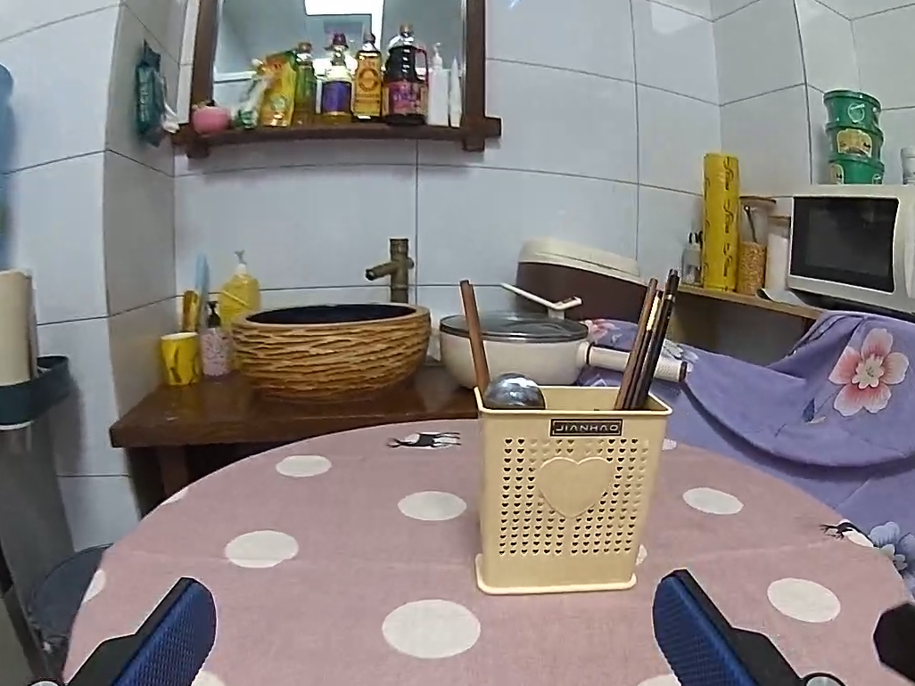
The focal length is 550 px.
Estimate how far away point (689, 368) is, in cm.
93.9
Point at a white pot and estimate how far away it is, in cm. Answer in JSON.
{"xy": [518, 348], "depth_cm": 92.0}
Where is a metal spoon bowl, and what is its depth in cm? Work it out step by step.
Location: (514, 393)
Edges: (482, 392), (541, 392)
Size in pixels = 541 − 482 = 59 px
Physical size ≈ 4.5 cm
Depth = focal length × physical size ÷ size in pixels = 550 × 4.5 ÷ 59 = 41.9 cm
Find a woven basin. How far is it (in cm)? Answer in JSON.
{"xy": [333, 348], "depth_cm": 88.6}
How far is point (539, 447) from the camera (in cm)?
38.4
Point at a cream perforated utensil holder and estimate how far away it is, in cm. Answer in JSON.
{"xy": [569, 500], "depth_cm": 39.8}
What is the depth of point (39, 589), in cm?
75.4
